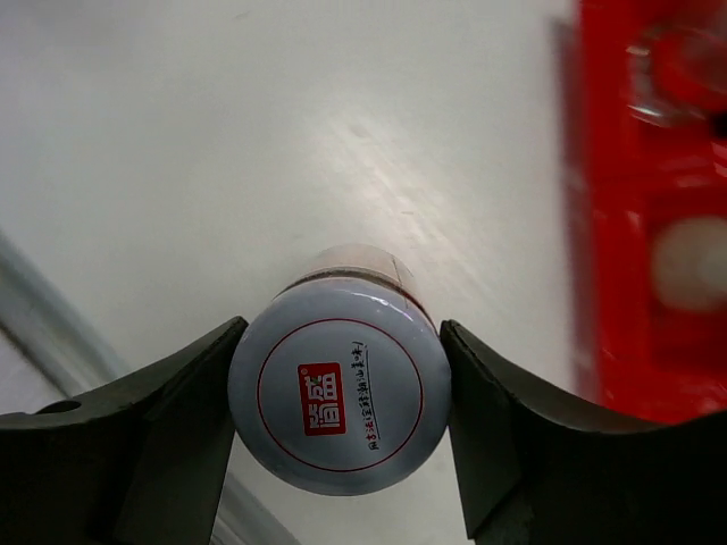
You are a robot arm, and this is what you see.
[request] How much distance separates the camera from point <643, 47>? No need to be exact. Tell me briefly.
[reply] Around 0.26 metres.
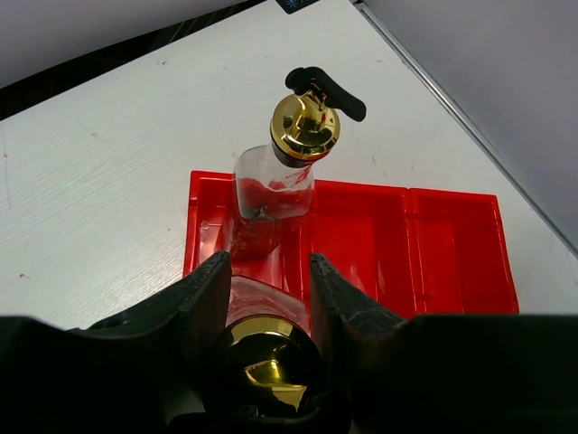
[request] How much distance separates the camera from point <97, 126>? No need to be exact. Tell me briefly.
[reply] Around 0.42 metres.
